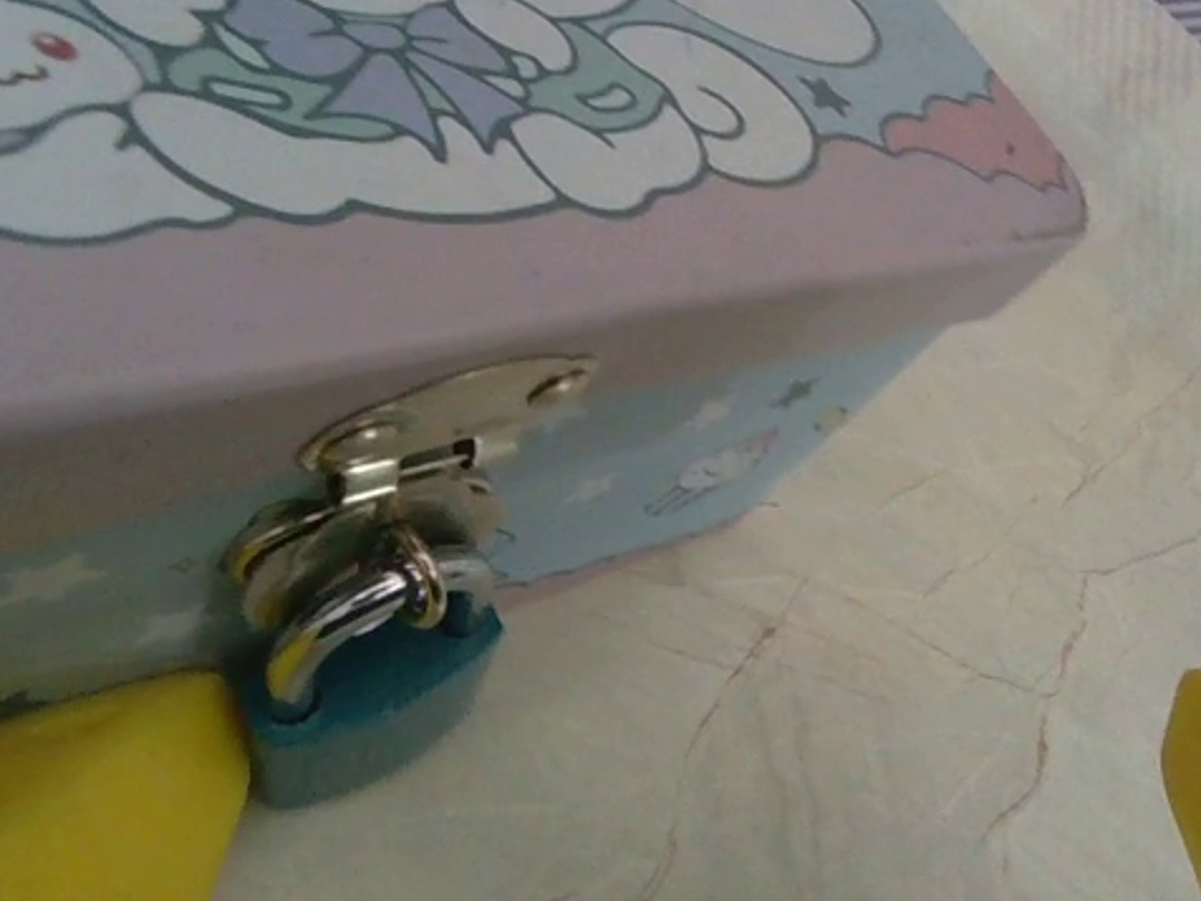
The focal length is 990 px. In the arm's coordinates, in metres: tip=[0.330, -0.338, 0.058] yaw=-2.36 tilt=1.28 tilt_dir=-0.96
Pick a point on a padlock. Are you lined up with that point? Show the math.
Padlock: at (374, 670)
Where the gripper would land if lowered straight down: (543, 848)
Gap right in the picture ≈ -0.029 m
Gap up in the picture ≈ 0.003 m
Picture right, in the arm's axes = (cos(yaw), sin(yaw)) = (cos(-2.36), sin(-2.36)) = (-0.710, -0.704)
Picture up, in the arm's axes = (-sin(yaw), cos(yaw)) = (0.704, -0.710)
Move = gap right * picture right + gap up * picture up = -0.029 * (-0.710, -0.704) + 0.003 * (0.704, -0.710) = (0.023, 0.018) m
Target = tip + move = (0.330, -0.338) + (0.023, 0.018) = (0.353, -0.320) m
Length of the move = sqrt(0.023^2 + 0.018^2) = 0.029 m
Lined up (within 0.02 m)? 0.029 >= 0.02, so no
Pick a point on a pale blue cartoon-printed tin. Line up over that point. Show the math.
Pale blue cartoon-printed tin: at (341, 76)
Where the gripper would land if lowered straight down: (543, 848)
Gap right in the picture ≈ -0.050 m
Gap up in the picture ≈ 0.024 m
Picture right, in the arm's axes = (cos(yaw), sin(yaw)) = (cos(-2.36), sin(-2.36)) = (-0.710, -0.704)
Picture up, in the arm's axes = (-sin(yaw), cos(yaw)) = (0.704, -0.710)
Move = gap right * picture right + gap up * picture up = -0.050 * (-0.710, -0.704) + 0.024 * (0.704, -0.710) = (0.052, 0.018) m
Target = tip + move = (0.330, -0.338) + (0.052, 0.018) = (0.382, -0.320) m
Length of the move = sqrt(0.052^2 + 0.018^2) = 0.055 m
Lined up before the move (within 0.02 m)? 0.055 >= 0.02, so no
